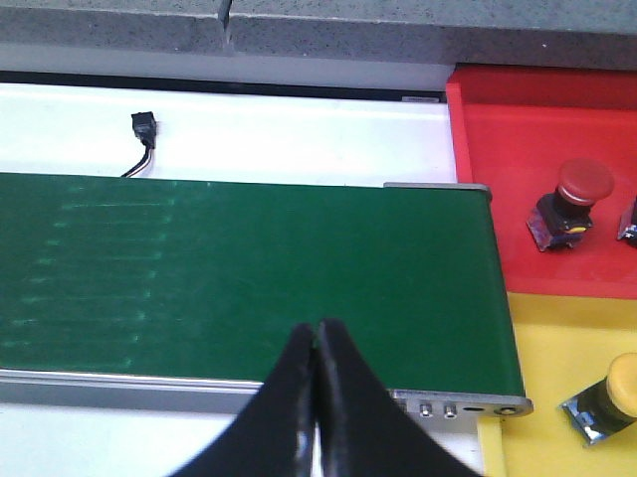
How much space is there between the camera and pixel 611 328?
0.365m

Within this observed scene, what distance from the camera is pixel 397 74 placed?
1.616 feet

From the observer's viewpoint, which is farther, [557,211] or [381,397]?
[557,211]

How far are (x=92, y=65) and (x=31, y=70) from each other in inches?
2.82

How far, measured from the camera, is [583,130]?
48.3 cm

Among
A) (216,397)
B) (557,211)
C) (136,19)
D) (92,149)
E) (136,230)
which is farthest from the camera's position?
(92,149)

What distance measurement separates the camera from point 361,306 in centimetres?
30.7

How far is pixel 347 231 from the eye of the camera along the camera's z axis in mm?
339

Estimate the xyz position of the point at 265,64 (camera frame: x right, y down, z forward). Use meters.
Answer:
(-0.050, -0.164, 0.493)

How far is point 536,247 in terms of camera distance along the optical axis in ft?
1.334

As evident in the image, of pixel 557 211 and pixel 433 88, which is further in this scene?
pixel 433 88

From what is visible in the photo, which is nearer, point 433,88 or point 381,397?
point 381,397

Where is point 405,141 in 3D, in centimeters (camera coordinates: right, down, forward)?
(8.9, -8.4, 48.3)

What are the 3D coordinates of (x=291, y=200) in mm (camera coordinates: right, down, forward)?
(-18, -19, 353)

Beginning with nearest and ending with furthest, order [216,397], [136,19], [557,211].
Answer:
[216,397] → [557,211] → [136,19]

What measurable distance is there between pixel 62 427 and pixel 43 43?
362 mm

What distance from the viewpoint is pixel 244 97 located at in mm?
520

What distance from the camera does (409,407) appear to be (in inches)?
11.08

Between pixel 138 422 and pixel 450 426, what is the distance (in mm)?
209

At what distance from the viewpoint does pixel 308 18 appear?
1.435 ft

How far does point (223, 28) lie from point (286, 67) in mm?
75

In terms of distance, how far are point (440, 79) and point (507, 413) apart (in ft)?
1.085

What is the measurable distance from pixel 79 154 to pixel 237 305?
10.70 inches
